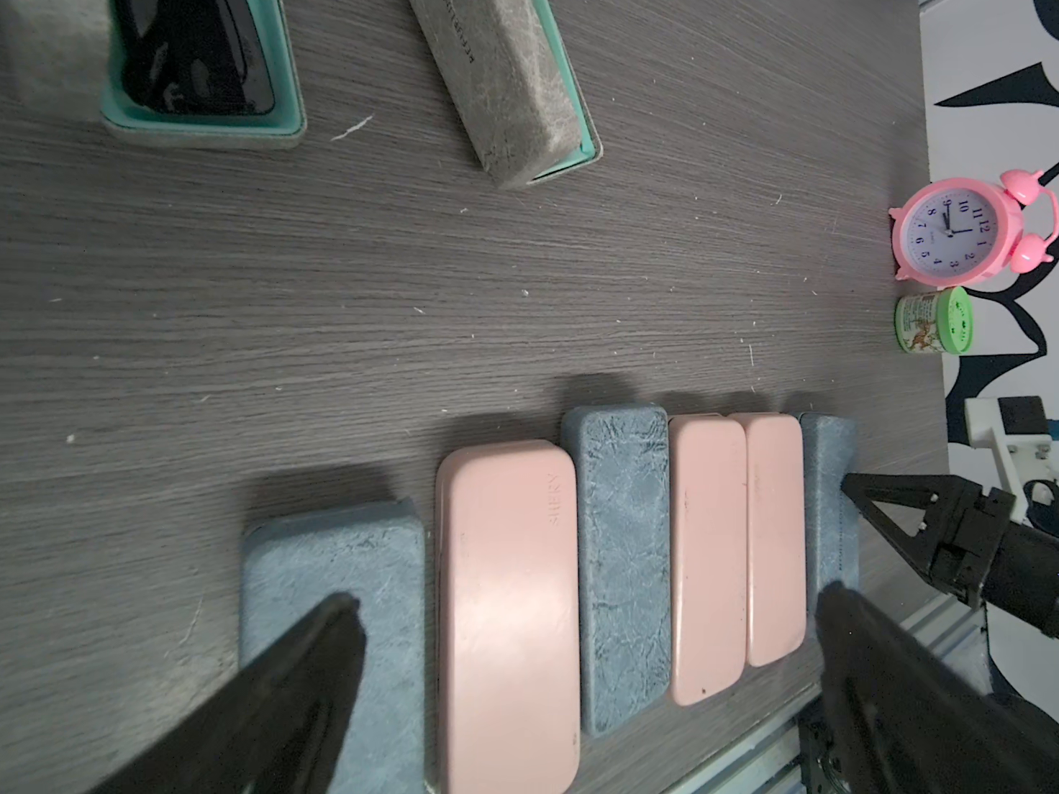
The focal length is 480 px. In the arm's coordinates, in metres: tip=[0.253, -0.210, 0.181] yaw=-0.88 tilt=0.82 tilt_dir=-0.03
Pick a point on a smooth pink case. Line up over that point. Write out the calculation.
Smooth pink case: at (506, 487)
Where the gripper would land: (397, 511)
Error right in the picture ≈ 0.048 m
Error up in the picture ≈ 0.006 m
Picture right, in the arm's axes = (cos(yaw), sin(yaw)) = (cos(-0.88), sin(-0.88)) = (0.637, -0.771)
Picture up, in the arm's axes = (-sin(yaw), cos(yaw)) = (0.771, 0.637)
Move = error right × picture right + error up × picture up = 0.048 × (0.637, -0.771) + 0.006 × (0.771, 0.637) = (0.035, -0.033) m
Goal = tip + move = (0.253, -0.210) + (0.035, -0.033) = (0.288, -0.243) m
Length of the move = √(0.035² + (-0.033)²) = 0.048 m
Lined up before the move (within 0.02 m)? 0.048 ≥ 0.02, so no
